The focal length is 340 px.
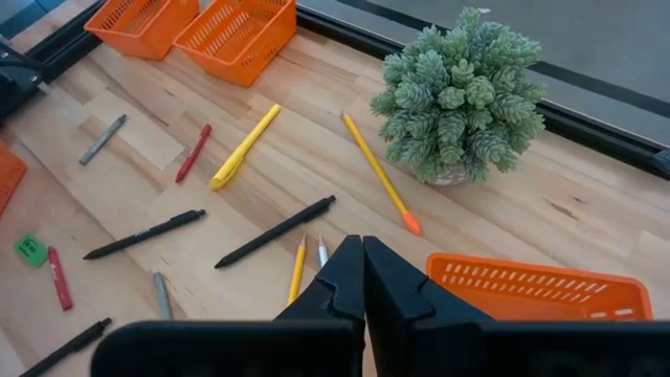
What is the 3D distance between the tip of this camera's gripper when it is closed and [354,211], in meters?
0.255

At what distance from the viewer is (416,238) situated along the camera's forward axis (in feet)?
1.115

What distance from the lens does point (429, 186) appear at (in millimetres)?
364

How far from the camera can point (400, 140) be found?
298 mm

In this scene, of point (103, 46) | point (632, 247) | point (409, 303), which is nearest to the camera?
point (409, 303)

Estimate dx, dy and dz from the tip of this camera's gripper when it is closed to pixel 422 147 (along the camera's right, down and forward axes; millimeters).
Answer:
(64, -54, 171)

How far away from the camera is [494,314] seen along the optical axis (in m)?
0.297

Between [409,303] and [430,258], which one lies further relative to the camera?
[430,258]

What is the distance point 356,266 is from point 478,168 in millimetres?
231

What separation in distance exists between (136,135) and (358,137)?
306 millimetres

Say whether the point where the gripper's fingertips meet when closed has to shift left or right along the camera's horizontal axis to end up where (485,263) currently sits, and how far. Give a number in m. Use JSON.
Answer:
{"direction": "right", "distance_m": 0.109}

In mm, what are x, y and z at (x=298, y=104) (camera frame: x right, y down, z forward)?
(-44, -113, 445)

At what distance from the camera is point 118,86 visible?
1.696ft

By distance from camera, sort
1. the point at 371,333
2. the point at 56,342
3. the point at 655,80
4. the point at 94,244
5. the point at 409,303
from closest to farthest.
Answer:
the point at 409,303
the point at 371,333
the point at 56,342
the point at 94,244
the point at 655,80

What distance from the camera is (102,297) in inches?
14.20

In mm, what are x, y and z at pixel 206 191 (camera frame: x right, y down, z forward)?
(-149, 0, 404)

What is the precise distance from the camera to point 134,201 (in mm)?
413

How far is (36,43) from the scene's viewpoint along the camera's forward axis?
23.44 inches

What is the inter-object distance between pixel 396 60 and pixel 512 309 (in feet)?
0.800

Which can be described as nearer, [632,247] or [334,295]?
[334,295]

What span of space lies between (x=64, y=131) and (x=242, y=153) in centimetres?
29.4

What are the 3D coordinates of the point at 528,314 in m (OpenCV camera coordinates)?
(0.170, 0.107, 0.292)

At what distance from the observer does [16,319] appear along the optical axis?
0.364 m

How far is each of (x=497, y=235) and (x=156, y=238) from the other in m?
0.365

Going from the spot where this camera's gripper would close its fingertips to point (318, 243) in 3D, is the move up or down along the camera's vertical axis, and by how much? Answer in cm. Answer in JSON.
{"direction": "down", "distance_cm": 3.6}

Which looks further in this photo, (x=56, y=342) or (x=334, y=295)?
(x=56, y=342)

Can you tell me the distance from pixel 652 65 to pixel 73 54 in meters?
1.906
